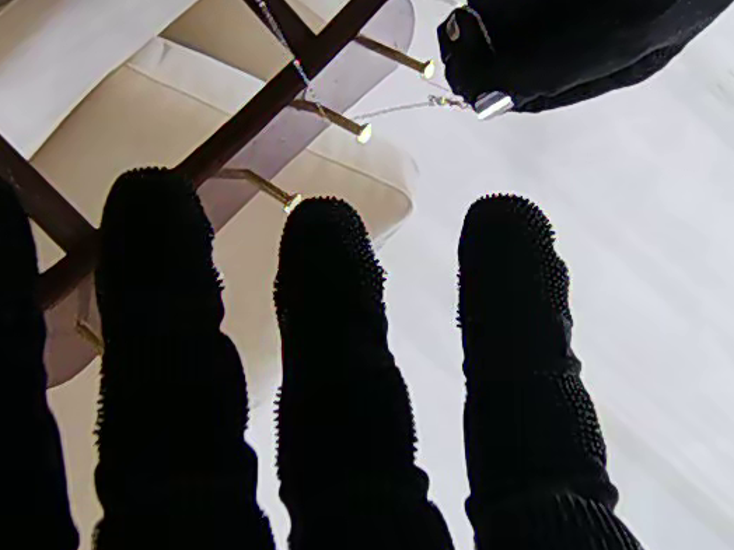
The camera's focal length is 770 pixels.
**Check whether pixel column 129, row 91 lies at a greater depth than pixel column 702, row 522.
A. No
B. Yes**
A

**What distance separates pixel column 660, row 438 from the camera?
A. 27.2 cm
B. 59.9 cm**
B

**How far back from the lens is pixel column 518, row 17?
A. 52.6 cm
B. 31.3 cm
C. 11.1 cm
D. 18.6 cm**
B

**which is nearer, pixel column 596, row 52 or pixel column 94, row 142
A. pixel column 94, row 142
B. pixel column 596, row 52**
B

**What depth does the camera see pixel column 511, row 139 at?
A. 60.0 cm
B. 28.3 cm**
A

